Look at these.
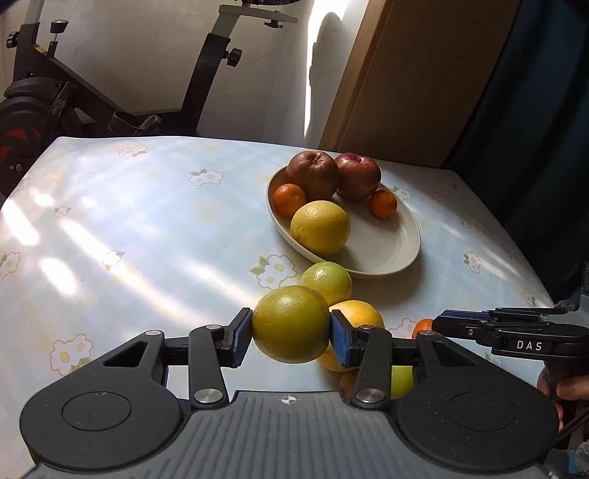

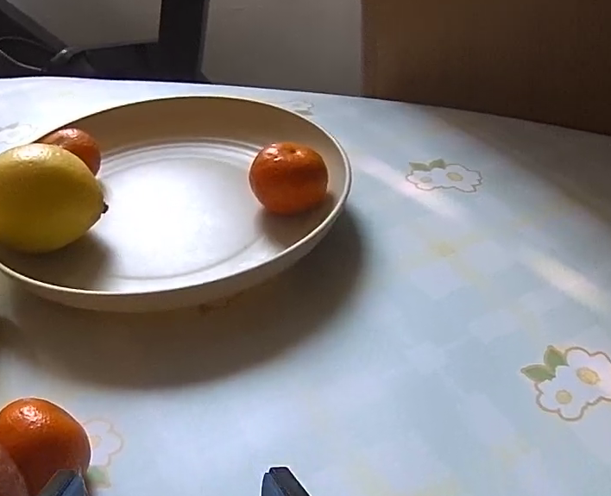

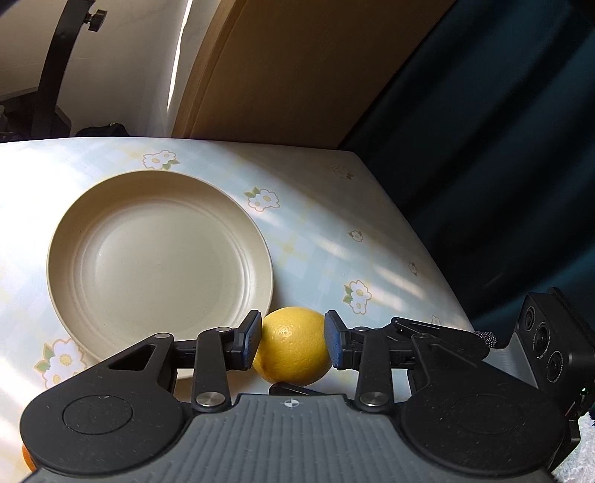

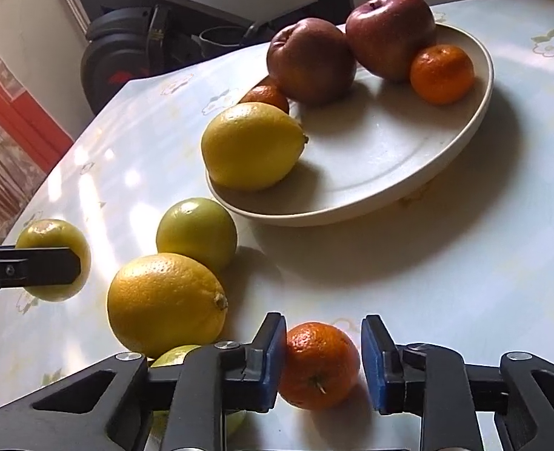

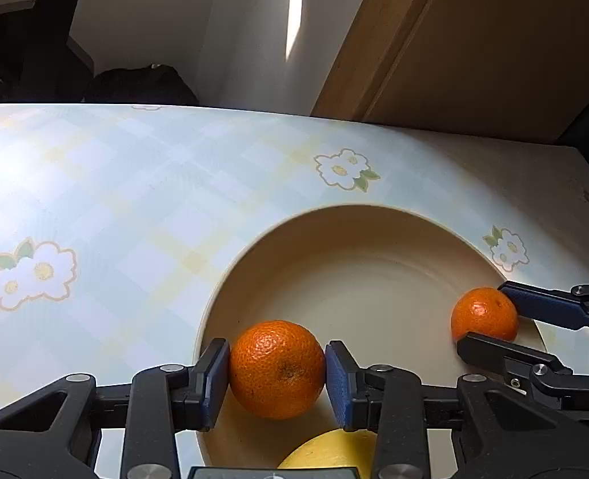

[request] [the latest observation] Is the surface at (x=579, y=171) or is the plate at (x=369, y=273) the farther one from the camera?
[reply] the surface at (x=579, y=171)
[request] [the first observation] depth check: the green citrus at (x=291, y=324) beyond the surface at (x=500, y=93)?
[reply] nope
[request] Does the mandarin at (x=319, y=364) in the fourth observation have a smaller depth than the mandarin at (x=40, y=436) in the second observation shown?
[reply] yep
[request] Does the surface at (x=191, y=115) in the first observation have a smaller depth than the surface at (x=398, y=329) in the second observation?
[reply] nope
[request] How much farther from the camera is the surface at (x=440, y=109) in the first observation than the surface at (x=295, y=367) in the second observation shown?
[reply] 8.2 inches
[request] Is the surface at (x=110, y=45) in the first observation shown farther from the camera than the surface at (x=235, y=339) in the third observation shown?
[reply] yep
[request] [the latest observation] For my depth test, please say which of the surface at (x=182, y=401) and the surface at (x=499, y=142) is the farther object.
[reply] the surface at (x=499, y=142)
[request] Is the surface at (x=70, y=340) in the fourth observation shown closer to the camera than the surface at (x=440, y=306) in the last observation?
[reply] nope
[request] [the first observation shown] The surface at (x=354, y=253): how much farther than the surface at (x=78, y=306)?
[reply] 4.6 inches
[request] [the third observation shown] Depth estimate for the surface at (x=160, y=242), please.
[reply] 9.5 inches
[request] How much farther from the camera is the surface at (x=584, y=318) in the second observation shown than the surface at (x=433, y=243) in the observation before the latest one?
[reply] 2.8 inches
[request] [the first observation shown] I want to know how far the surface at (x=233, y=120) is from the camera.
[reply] 38.8 inches
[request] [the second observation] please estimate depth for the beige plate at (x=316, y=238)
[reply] 11.2 inches
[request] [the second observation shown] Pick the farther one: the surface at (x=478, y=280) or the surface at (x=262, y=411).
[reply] the surface at (x=478, y=280)
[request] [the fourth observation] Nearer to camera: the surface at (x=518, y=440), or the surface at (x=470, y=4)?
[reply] the surface at (x=518, y=440)
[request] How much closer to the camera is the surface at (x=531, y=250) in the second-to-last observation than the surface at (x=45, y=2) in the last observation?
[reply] 9.9 inches
